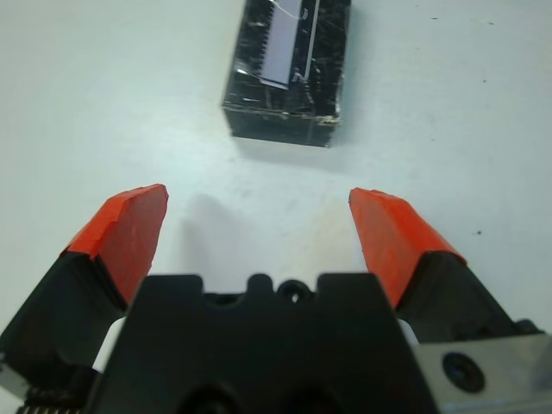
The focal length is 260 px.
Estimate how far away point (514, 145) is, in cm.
13.6
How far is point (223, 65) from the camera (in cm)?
15.6
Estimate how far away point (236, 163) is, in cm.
13.9
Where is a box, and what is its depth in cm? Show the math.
Position in the image: (282, 94)
Edge pixels: (232, 64), (343, 74)
Size in the image = sqrt((343 - 232)**2 + (74 - 64)**2) = 111 px
Physical size ~ 5.3 cm
Depth = focal length * physical size / size in the image = 260 * 5.3 / 111 = 12.4 cm
